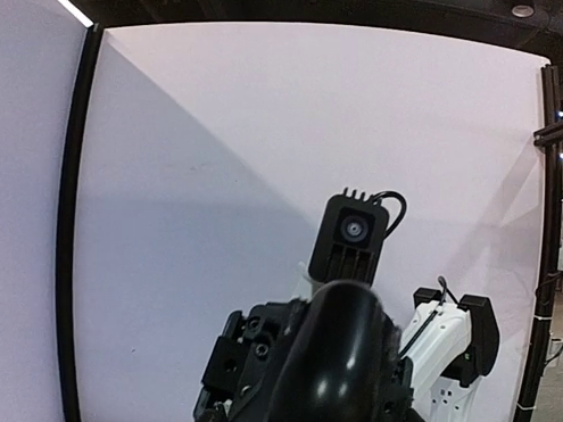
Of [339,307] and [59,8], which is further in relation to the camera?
[59,8]

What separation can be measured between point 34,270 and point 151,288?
248 millimetres

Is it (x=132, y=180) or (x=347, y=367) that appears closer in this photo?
(x=347, y=367)

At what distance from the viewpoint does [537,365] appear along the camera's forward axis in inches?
25.23

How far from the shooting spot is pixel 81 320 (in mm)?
756

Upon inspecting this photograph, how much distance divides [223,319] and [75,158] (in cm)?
45.9

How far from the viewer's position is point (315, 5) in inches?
118.91

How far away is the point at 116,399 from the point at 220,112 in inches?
25.83

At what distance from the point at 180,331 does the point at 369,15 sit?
3108mm

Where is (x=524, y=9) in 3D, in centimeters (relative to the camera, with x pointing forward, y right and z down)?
(220.4, 175.9, -148.8)

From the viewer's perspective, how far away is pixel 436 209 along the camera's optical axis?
2.307 ft

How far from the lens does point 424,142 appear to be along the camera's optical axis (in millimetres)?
710

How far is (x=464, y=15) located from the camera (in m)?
2.70

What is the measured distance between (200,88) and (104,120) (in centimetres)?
22.5

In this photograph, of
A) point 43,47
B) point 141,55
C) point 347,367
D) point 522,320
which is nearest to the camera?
point 347,367

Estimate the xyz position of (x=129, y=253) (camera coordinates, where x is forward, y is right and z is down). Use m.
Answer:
(0.751, -0.310, 0.084)

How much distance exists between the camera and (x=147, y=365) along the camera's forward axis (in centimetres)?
73.9

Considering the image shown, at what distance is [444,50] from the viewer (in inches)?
28.08

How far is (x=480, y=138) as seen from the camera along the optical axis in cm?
70.1

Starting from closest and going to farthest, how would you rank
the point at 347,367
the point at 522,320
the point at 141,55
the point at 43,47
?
the point at 347,367 < the point at 43,47 < the point at 522,320 < the point at 141,55

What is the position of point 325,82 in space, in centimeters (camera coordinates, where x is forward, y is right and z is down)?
(73.1, 8.5, -25.1)

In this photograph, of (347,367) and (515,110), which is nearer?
(347,367)

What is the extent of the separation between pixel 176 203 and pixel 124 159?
15.1cm
